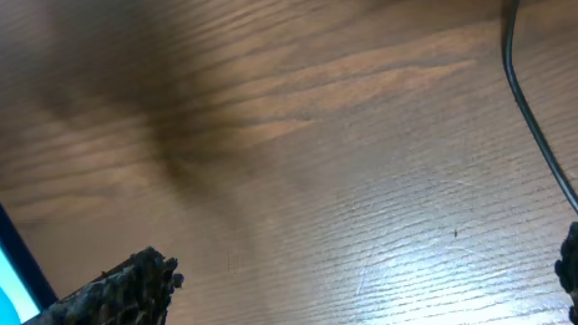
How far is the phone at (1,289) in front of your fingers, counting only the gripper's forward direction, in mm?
35 mm

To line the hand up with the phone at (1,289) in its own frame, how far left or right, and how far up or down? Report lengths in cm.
12.6 cm left, 4.2 cm down

